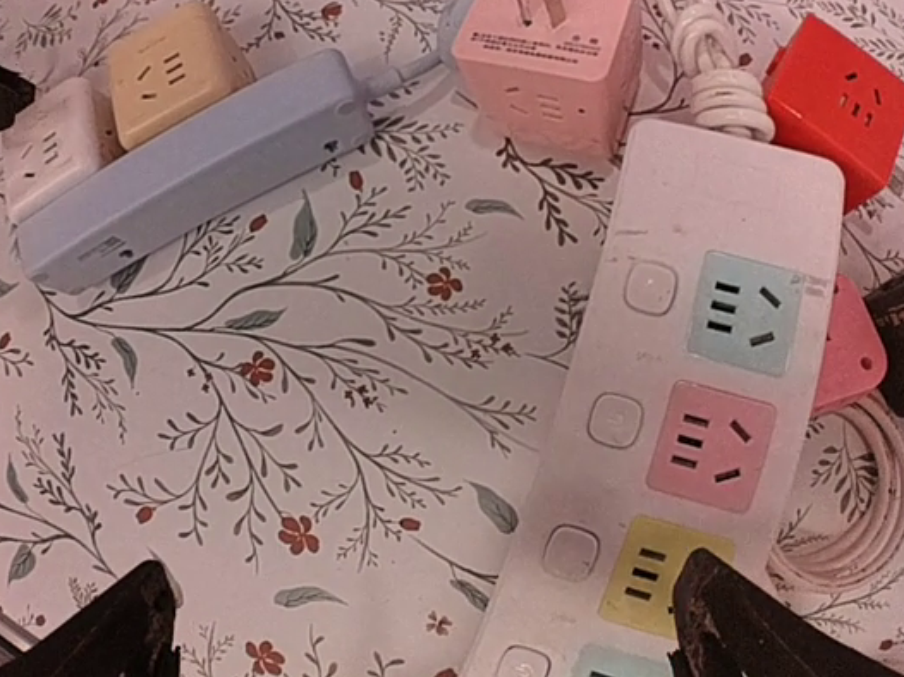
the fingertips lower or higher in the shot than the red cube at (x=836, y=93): Lower.
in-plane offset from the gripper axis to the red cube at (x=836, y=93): Right by 16.1 cm / up by 8.4 cm.
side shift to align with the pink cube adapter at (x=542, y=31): Right by 4.5 cm.
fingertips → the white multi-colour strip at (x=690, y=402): 10.5 cm.
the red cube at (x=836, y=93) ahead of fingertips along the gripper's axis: 12.9 cm.
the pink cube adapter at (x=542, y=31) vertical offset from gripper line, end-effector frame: Up by 9.2 cm.
